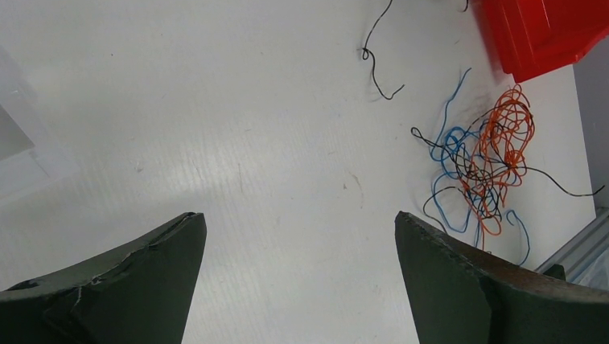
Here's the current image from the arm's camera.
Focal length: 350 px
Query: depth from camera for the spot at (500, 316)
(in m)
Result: Approx. 0.07 m.
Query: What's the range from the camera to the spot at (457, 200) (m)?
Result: Approx. 0.42 m.
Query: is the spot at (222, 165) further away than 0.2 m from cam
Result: Yes.
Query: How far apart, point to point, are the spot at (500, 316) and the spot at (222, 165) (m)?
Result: Approx. 0.24 m.
